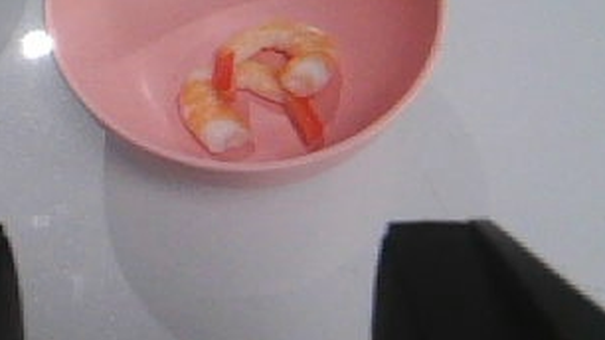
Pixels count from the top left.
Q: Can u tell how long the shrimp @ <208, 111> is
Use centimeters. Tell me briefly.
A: The actual length of the shrimp @ <208, 111> is close to 3.0 cm.
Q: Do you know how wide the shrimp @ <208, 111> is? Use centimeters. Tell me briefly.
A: Measured across, the shrimp @ <208, 111> comes to 1.8 cm.
